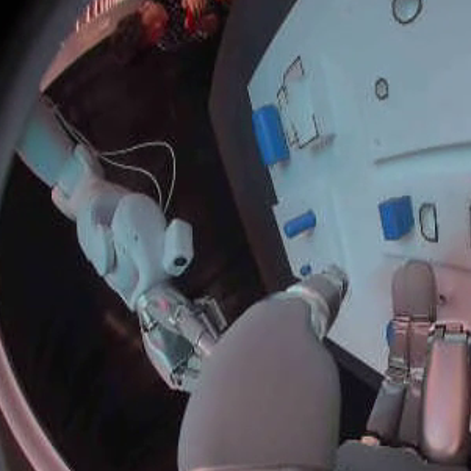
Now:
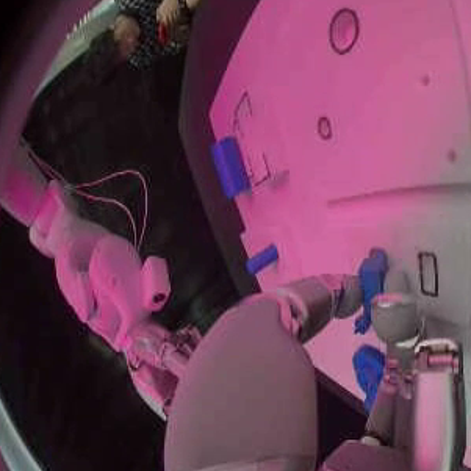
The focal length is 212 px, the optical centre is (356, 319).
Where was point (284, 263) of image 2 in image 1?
[320, 229]
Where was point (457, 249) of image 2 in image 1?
out of view
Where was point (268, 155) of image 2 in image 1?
[317, 117]
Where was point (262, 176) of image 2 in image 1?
[309, 137]
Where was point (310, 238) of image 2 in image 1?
[354, 200]
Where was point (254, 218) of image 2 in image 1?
[292, 184]
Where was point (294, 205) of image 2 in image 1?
[339, 167]
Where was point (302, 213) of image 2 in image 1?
[347, 175]
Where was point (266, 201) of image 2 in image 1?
[307, 166]
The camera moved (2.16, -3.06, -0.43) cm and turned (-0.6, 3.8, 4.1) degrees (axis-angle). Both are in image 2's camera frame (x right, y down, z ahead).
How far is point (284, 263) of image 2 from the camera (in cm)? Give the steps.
Match in image 1: (320, 229)
Lens distortion: too large to triangulate
Depth by eye ~ 24.5 cm
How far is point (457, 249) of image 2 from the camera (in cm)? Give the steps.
Match in image 1: out of view, so can't triangulate
Depth by eye ~ 10.7 cm
